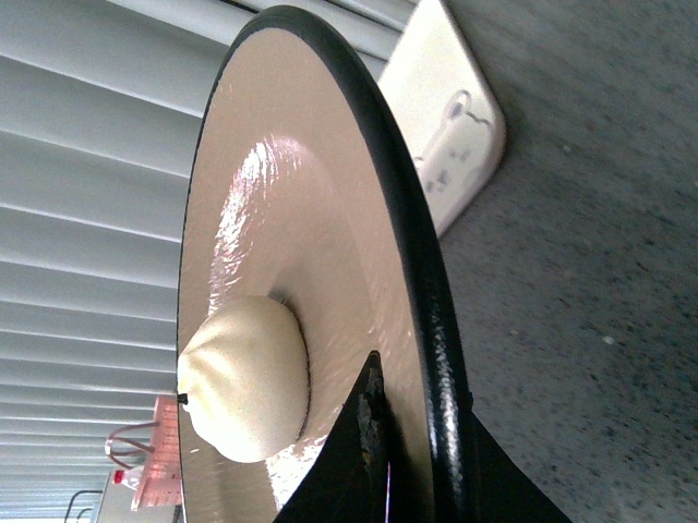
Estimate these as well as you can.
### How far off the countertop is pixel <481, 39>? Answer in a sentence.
It's 0.0 cm up.

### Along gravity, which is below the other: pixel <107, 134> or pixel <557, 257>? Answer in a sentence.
It's pixel <557, 257>.

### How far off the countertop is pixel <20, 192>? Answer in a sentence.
It's 39.1 cm up.

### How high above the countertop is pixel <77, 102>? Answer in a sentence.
It's 32.3 cm up.

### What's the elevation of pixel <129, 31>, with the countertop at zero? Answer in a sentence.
It's 27.7 cm up.

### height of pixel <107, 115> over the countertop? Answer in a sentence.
Its height is 29.4 cm.

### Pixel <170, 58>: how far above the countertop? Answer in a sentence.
It's 23.6 cm up.

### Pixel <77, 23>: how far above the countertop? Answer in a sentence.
It's 32.2 cm up.

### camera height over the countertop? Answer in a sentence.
The camera is at 16.4 cm.

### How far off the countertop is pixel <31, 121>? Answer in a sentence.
Its height is 36.6 cm.

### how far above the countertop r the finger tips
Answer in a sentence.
The tips are 11.9 cm up.

